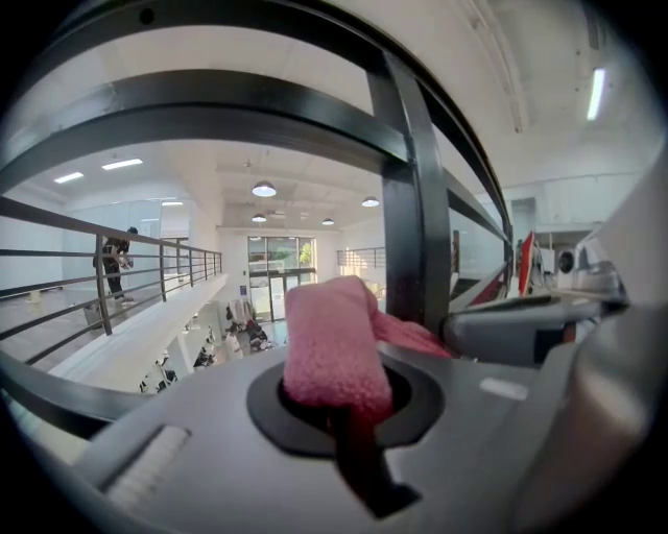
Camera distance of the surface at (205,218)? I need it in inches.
about 152.4 inches
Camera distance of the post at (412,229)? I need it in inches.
about 4.4 inches
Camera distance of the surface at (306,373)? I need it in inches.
about 2.5 inches
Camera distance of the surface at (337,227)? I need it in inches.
about 304.4 inches
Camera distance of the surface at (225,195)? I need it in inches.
about 188.8 inches
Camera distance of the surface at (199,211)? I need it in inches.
about 133.7 inches
